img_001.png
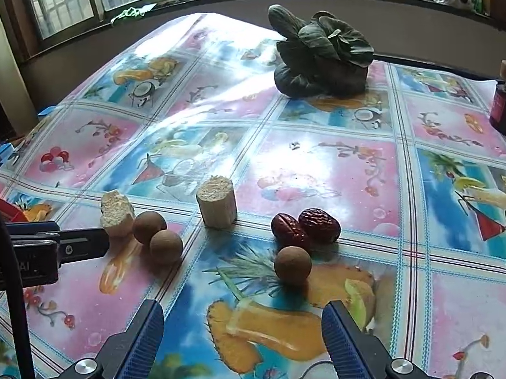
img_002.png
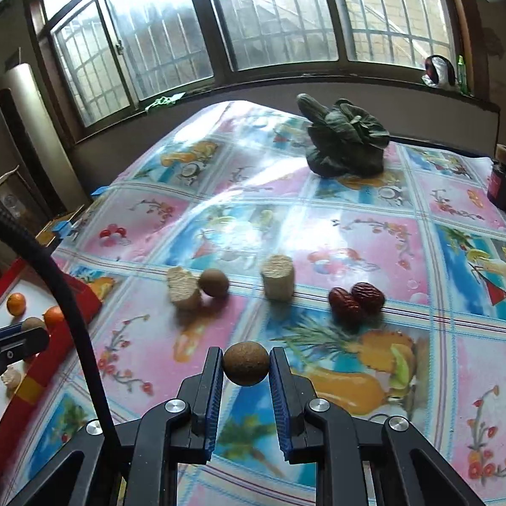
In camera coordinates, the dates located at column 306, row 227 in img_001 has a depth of 0.187 m.
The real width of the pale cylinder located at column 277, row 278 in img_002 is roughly 0.024 m.
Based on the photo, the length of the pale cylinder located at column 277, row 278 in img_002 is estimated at 0.037 m.
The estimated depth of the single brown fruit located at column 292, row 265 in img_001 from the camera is 0.165 m.
